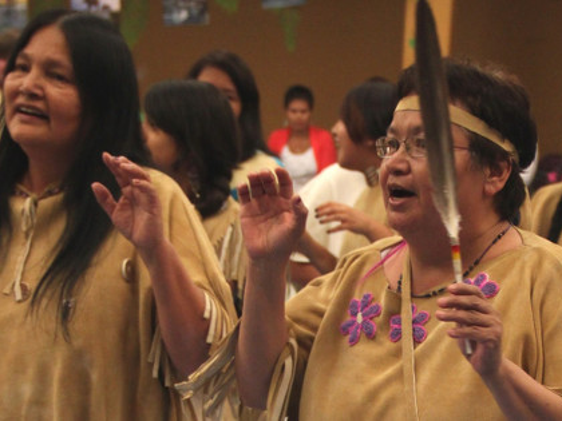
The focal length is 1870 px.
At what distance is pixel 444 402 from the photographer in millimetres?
3927

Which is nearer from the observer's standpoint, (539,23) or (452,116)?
(452,116)

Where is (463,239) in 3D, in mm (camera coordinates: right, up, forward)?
(411, -66, 4210)

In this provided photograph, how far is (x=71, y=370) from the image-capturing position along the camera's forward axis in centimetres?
471

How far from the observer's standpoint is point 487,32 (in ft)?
70.0

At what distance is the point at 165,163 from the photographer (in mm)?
7184

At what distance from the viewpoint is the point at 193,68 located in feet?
30.2

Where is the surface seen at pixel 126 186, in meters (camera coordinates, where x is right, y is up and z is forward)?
(-0.37, 0.06, 4.46)

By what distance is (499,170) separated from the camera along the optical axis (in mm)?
4246

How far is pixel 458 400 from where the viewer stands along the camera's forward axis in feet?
12.8

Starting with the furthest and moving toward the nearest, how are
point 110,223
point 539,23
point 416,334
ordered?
1. point 539,23
2. point 110,223
3. point 416,334

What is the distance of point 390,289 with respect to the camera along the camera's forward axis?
14.2 ft

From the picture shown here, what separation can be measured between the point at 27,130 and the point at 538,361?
65.1 inches

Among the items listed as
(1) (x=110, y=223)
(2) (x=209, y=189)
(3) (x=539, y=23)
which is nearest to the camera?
(1) (x=110, y=223)

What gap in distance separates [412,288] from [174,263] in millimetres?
604

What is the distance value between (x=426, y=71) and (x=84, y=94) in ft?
5.57

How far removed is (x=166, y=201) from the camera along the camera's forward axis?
4.89 m

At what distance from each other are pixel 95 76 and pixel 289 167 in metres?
12.0

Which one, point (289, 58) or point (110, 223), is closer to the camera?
point (110, 223)

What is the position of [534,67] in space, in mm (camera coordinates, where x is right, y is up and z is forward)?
(3007, 1698, 22206)

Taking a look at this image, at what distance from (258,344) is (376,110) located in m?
3.82

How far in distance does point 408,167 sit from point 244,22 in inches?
743

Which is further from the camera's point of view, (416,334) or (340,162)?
(340,162)
